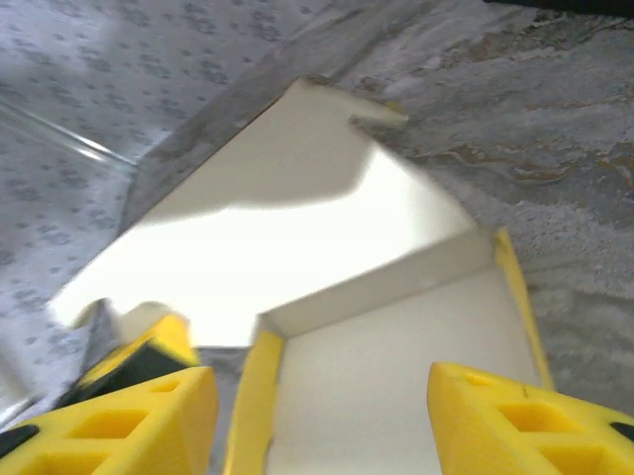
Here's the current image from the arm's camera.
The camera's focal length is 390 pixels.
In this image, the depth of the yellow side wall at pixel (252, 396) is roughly 309 mm.
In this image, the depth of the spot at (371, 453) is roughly 251 mm.
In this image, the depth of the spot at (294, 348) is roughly 328 mm.
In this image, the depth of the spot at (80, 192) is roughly 713 mm.
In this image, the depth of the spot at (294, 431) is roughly 297 mm.
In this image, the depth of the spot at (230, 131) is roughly 551 mm.
